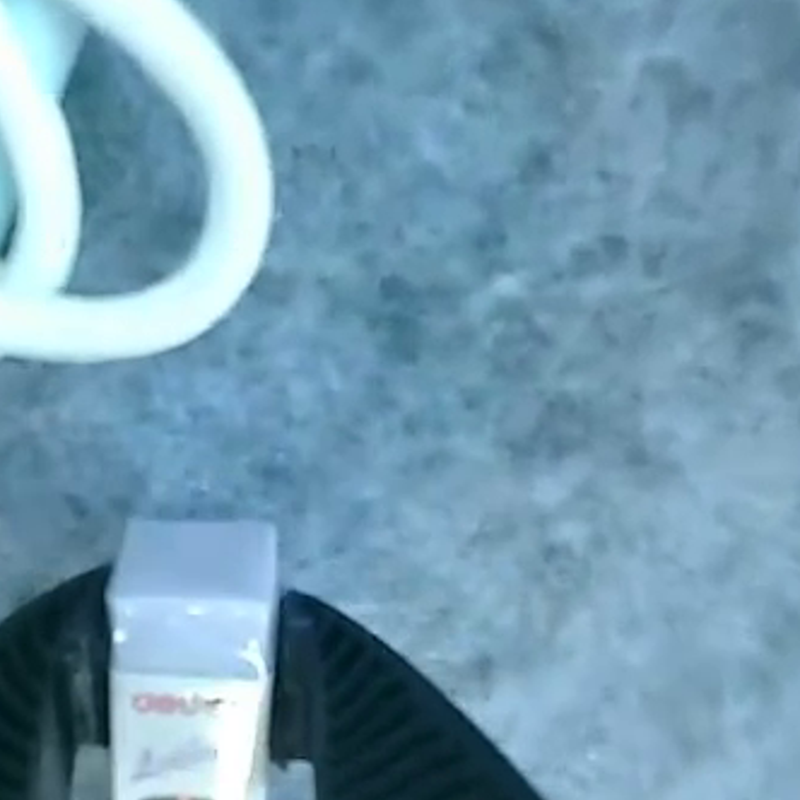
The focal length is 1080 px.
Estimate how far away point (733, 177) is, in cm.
10.4
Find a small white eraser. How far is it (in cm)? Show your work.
Location: (189, 750)
Edges: (109, 750), (266, 750)
Size in the image = 266 − 109 = 157 px
Actual size ≈ 1.7 cm
Distance = focal length × actual size / size in the image = 1080 × 1.7 / 157 = 11.7 cm
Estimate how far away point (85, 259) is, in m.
0.111
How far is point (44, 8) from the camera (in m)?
0.093
